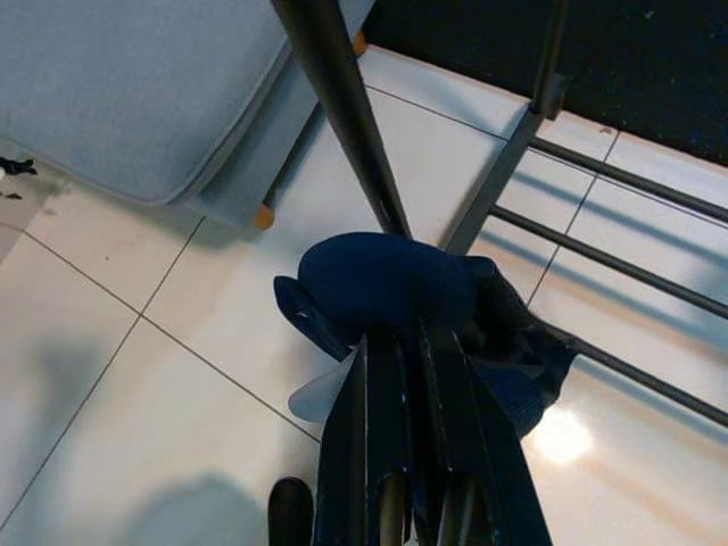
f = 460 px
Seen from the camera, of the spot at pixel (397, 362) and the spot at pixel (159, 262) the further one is the spot at pixel (159, 262).
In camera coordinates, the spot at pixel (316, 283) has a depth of 0.113 m.
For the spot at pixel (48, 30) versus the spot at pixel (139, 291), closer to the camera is the spot at pixel (48, 30).
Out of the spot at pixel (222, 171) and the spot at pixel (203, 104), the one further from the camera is the spot at pixel (222, 171).
